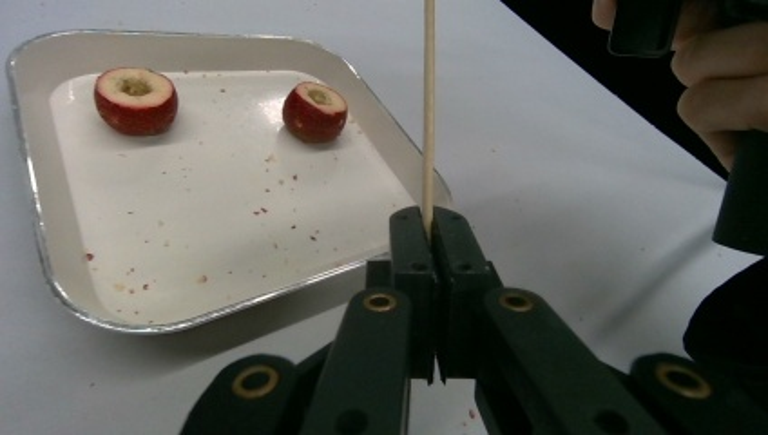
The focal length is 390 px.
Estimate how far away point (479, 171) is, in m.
0.240
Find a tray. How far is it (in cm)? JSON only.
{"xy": [207, 216], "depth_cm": 15.2}
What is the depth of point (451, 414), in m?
0.138
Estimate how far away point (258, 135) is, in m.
0.190
